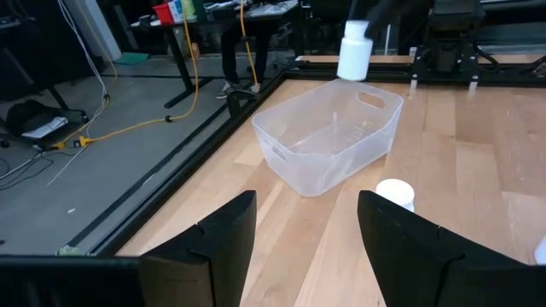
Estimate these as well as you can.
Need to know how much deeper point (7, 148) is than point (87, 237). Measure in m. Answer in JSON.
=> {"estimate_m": 1.13}
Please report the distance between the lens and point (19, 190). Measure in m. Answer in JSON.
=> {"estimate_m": 2.12}
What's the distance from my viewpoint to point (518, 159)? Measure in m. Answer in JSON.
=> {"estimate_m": 0.38}
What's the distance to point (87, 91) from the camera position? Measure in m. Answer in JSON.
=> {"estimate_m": 3.77}
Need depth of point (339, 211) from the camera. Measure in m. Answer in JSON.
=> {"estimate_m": 0.35}
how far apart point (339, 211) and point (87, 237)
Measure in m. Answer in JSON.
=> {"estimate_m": 1.80}
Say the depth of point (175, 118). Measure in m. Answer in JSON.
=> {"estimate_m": 2.66}
